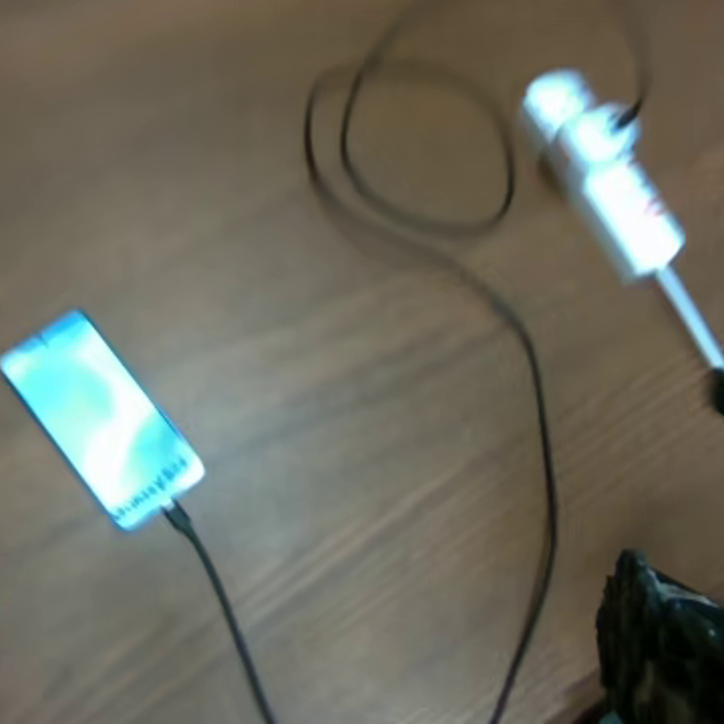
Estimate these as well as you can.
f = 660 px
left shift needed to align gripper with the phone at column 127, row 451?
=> yes
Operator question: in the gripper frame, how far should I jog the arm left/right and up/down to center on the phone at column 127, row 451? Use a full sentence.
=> The alignment correction needed for the phone at column 127, row 451 in the gripper frame is 12.8 centimetres left and 19.9 centimetres down.
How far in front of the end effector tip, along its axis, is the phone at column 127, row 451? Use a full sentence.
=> Only counting the approach direction, the phone at column 127, row 451 is forward of the fingertip plane by 33.3 centimetres.
